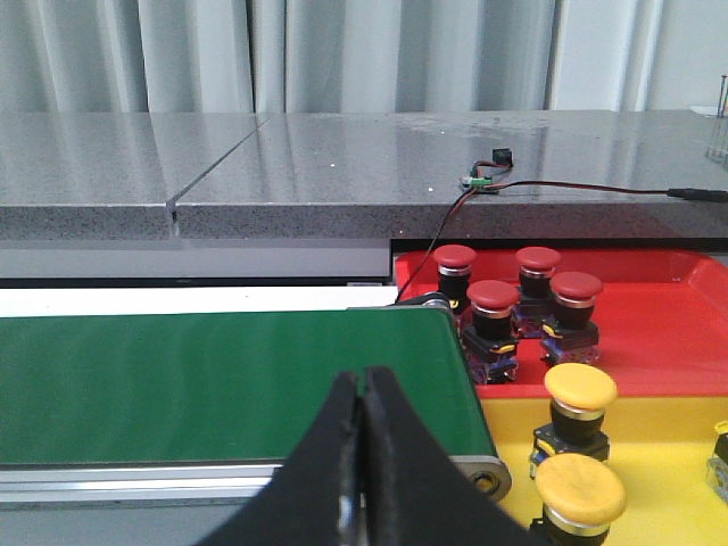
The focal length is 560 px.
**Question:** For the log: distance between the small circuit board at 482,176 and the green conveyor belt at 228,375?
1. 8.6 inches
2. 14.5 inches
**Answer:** 2

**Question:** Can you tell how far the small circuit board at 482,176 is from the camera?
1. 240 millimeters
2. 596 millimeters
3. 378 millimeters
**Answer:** 2

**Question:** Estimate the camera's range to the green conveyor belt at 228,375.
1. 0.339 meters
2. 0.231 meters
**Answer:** 1

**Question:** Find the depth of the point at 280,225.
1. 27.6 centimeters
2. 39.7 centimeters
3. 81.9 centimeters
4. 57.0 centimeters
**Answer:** 4

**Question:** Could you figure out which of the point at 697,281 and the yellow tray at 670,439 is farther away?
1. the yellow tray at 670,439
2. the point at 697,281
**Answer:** 2

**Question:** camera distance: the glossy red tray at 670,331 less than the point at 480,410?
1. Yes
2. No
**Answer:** 2

